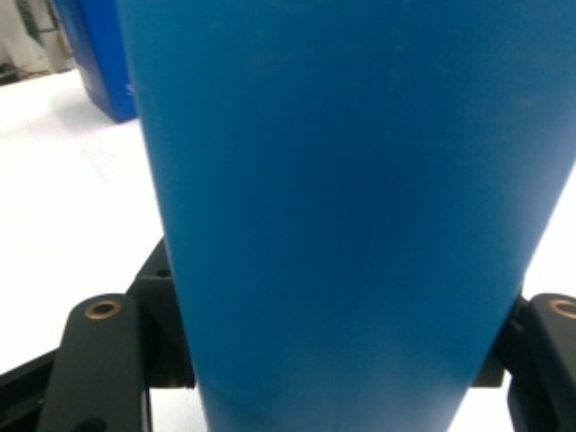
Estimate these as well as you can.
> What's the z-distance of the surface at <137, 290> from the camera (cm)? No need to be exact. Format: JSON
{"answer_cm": 8}
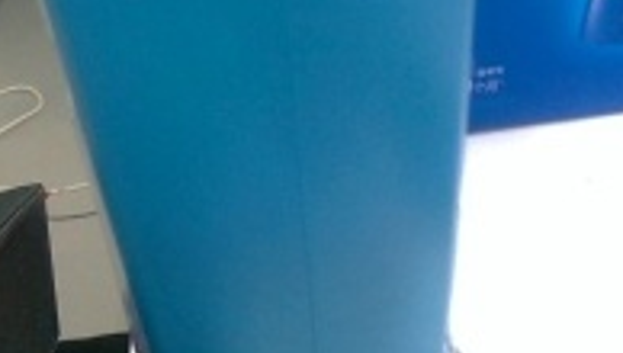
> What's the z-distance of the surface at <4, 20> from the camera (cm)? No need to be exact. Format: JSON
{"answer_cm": 256}
